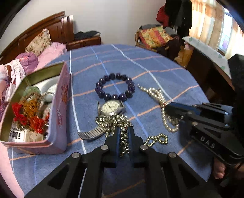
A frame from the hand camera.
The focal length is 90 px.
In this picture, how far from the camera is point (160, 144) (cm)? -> Approximately 12.2 cm.
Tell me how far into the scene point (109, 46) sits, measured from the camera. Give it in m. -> Approximately 0.352 m.
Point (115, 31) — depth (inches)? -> Approximately 54.2 in.
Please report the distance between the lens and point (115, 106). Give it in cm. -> Approximately 14.5 cm.
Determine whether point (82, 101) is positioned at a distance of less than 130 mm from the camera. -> No.
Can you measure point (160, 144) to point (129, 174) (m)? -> Approximately 0.062 m.
